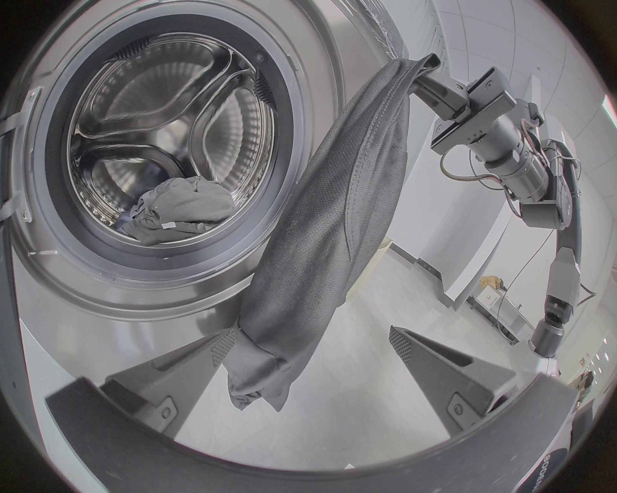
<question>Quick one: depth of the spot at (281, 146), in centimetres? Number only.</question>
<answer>21.0</answer>
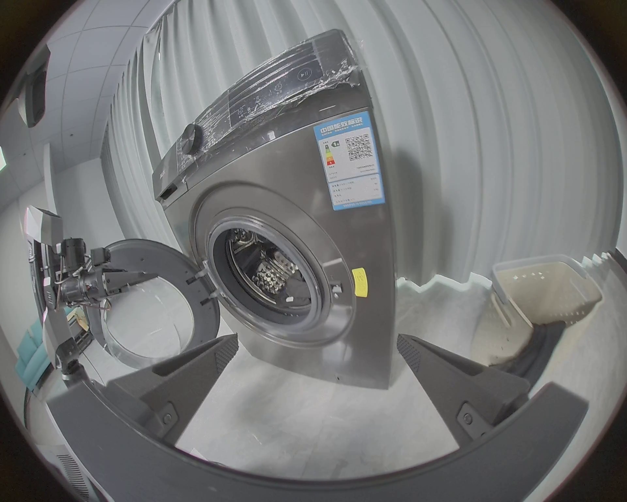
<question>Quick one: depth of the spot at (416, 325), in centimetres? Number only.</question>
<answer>63.1</answer>
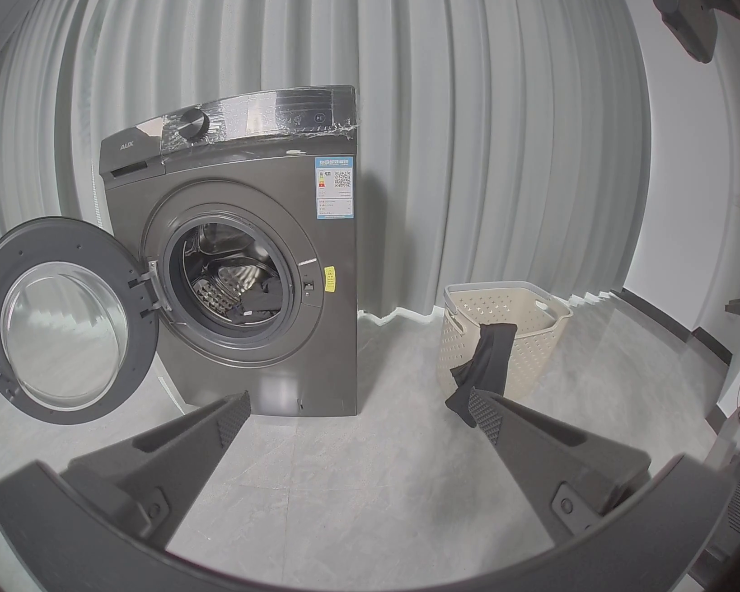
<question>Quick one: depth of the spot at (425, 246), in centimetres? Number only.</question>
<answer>104.4</answer>
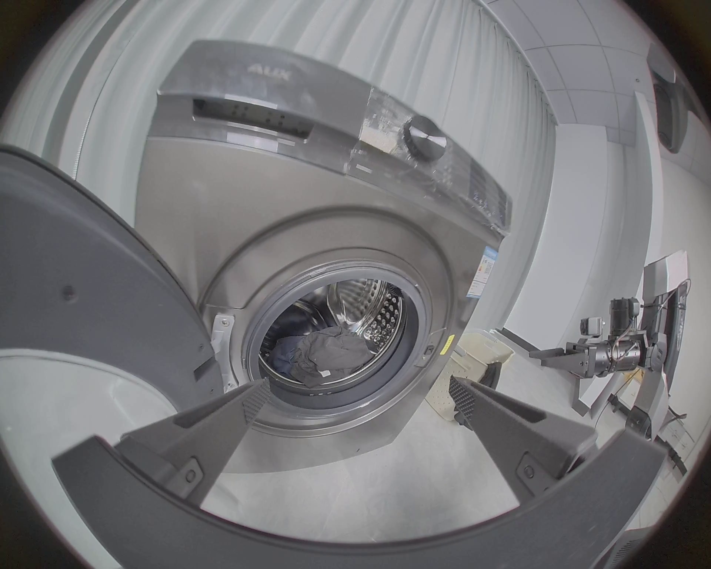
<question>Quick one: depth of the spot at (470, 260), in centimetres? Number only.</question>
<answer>32.1</answer>
